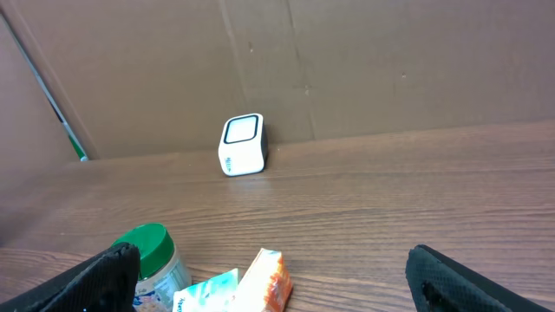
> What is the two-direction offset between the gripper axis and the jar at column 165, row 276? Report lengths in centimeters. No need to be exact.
The gripper should go 11cm to the left and 16cm down.
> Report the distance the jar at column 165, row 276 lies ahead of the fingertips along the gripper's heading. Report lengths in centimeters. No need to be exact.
13cm more.
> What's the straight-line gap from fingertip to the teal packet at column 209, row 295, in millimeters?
Approximately 223mm.
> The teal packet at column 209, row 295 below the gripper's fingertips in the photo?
Yes.
